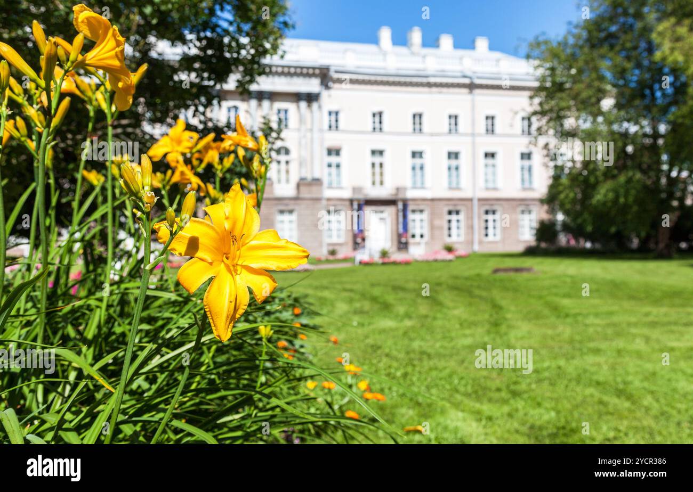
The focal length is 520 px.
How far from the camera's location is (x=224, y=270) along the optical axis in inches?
30.9

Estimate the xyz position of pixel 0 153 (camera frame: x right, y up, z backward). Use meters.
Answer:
(-0.68, 0.18, -1.02)

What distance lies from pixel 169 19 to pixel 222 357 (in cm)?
432

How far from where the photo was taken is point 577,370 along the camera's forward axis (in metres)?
4.52

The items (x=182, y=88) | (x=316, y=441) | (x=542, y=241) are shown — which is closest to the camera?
(x=316, y=441)

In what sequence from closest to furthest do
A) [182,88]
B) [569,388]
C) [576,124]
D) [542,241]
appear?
[569,388] < [182,88] < [576,124] < [542,241]

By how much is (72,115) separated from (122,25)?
50.6 inches

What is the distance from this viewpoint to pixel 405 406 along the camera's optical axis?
3.48 metres

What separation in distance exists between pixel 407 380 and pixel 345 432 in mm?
2723

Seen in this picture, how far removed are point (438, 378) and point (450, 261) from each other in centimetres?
1415

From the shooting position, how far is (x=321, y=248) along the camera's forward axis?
87.6ft

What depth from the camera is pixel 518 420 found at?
10.8ft

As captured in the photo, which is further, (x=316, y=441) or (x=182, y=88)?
(x=182, y=88)

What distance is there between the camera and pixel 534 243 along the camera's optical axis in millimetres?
28156

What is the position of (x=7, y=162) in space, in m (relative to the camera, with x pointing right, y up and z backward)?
(-2.34, 0.58, -3.60)

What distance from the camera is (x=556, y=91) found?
20.1m

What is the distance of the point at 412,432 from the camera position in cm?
292

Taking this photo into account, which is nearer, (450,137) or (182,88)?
(182,88)

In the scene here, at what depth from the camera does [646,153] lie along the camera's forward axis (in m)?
19.4

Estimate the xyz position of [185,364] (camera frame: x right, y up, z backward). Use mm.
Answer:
(-321, -236, -1038)

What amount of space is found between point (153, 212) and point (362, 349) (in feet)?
8.00

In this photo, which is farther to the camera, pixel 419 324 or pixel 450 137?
pixel 450 137

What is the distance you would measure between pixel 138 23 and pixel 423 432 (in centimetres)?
516
